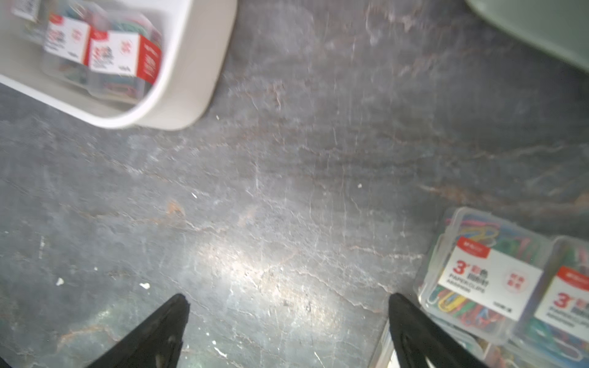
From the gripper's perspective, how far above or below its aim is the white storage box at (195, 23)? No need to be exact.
The white storage box at (195, 23) is 11 centimeters up.
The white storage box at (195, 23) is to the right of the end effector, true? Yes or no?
no
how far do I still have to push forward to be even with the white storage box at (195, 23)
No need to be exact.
9 centimeters along the approach axis.
